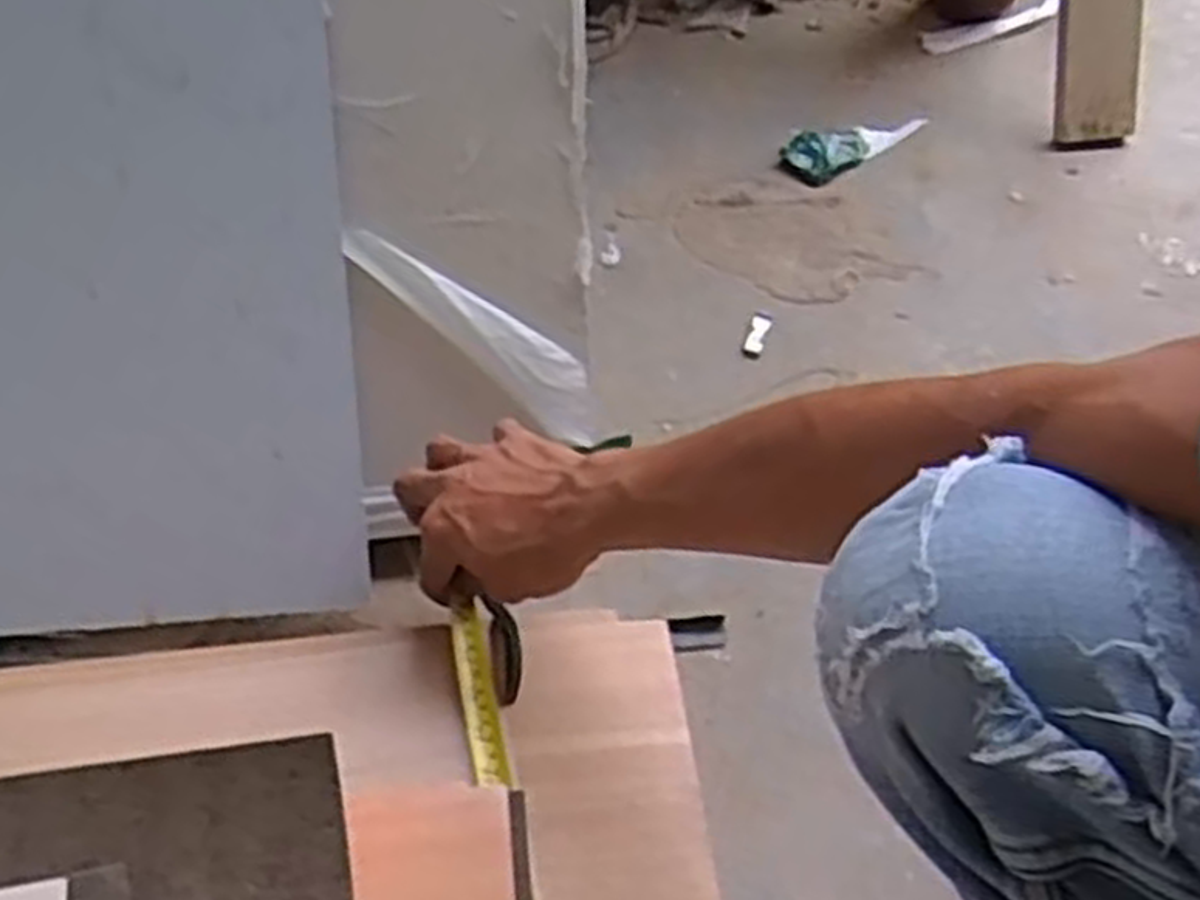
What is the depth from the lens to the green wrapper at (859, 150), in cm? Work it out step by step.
Edges: (780, 149), (915, 135)
Physical span parallel to the image plane: about 12.7 cm
Apparent span = sqrt((915 - 780)^2 + (149 - 135)^2) = 136 px
Focal length: about 1230 px
Depth = focal length * physical span / apparent span = 1230 * 12.7 / 136 = 114.9 cm
